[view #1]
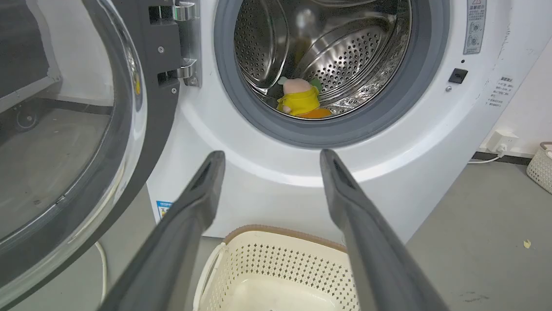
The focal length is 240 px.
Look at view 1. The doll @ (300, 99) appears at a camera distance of 57.5 centimeters.
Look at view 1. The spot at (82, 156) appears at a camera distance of 25.8 centimeters.
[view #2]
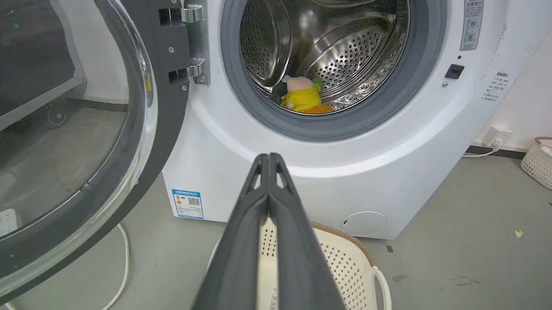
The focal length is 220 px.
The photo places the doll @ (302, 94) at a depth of 56.8 centimeters.
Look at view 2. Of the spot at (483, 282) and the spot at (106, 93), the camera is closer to the spot at (106, 93).
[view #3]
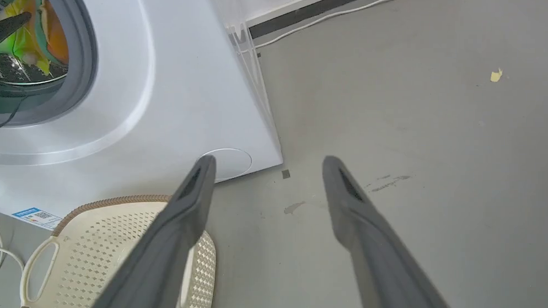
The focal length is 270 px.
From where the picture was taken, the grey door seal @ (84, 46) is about 31.2 centimeters away.
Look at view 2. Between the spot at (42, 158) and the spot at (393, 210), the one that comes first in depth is the spot at (42, 158).
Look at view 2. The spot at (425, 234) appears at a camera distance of 67.6 centimeters.
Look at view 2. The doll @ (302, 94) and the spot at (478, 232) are 73.5 centimeters apart.
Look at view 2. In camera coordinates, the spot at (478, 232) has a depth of 70.5 centimeters.
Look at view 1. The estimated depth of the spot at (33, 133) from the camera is 22.7 centimeters.
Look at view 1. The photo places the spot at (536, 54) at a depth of 31.4 centimeters.
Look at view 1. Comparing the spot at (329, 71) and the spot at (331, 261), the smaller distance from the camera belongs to the spot at (331, 261).
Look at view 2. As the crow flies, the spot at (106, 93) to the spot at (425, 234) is 84.1 centimeters.
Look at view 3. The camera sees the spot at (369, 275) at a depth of 7.0 centimeters.
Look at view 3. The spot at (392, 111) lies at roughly 61.9 centimeters from the camera.
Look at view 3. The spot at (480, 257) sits 43.2 centimeters from the camera.
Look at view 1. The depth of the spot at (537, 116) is 96.0 centimeters.
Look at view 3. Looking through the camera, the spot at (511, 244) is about 43.0 centimeters away.
